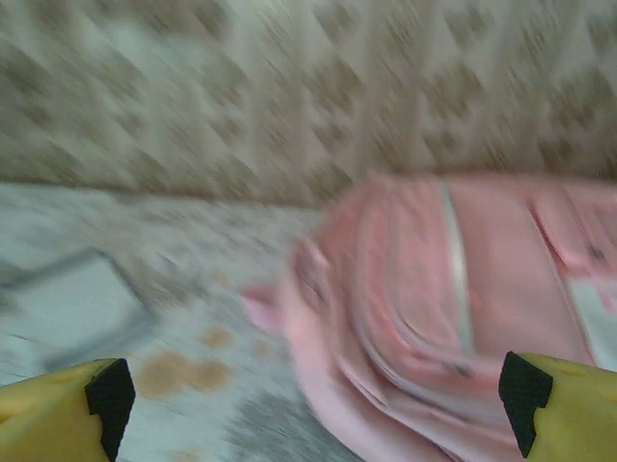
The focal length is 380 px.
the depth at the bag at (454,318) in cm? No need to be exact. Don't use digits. Twenty-eight centimetres.
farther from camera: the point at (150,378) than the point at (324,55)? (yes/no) No.
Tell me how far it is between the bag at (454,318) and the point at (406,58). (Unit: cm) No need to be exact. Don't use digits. Thirty centimetres.
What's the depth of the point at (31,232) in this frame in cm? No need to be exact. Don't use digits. Forty-eight centimetres.
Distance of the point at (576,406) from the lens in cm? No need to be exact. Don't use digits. Seven centimetres.
